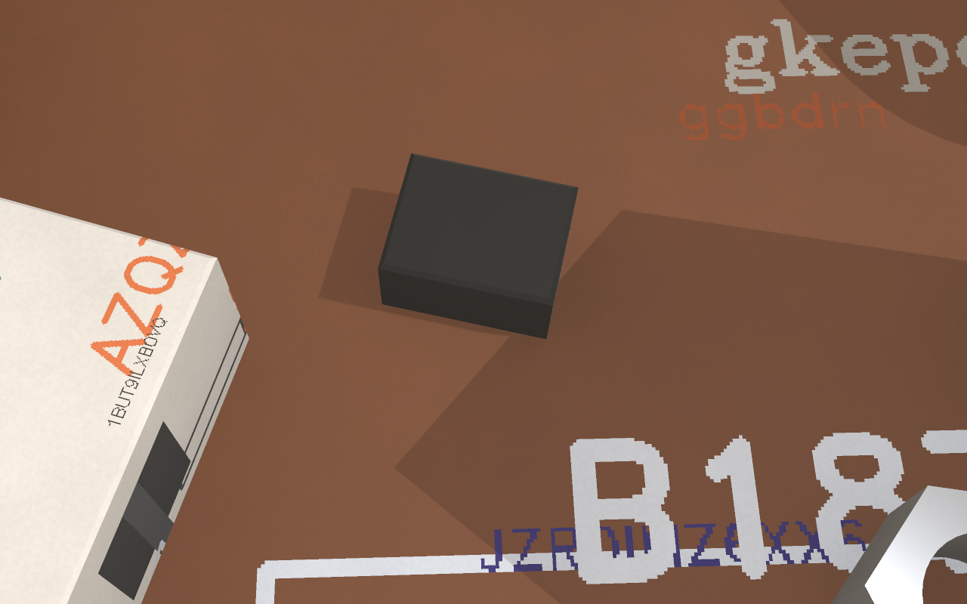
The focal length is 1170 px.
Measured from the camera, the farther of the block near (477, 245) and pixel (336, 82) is pixel (336, 82).
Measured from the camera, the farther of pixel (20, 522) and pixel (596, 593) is pixel (596, 593).
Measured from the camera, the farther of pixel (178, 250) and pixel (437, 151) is pixel (437, 151).
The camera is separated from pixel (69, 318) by 19.6 cm.
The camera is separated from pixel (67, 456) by 18.6 cm.
